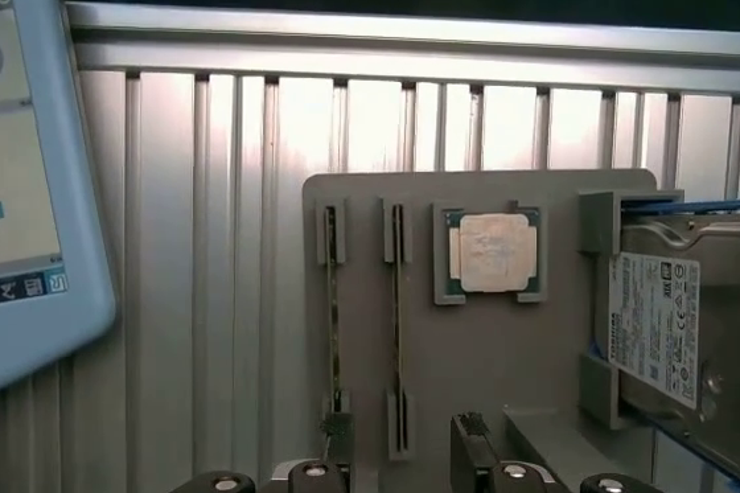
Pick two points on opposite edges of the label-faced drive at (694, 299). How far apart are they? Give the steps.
Real size ≈ 9.9 cm
Edges: (694, 214), (694, 448)
Size in pixels = 448 - 214 = 234 px
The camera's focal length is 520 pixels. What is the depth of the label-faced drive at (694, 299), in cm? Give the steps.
Depth = focal length · real size / size in pixels = 520 · 9.9 / 234 = 22.0 cm
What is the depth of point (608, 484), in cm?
9.8
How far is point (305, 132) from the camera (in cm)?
30.3
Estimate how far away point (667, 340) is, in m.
0.23
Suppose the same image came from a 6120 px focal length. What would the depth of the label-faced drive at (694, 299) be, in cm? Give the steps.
Depth = focal length · real size / size in pixels = 6120 · 9.9 / 234 = 258.9 cm
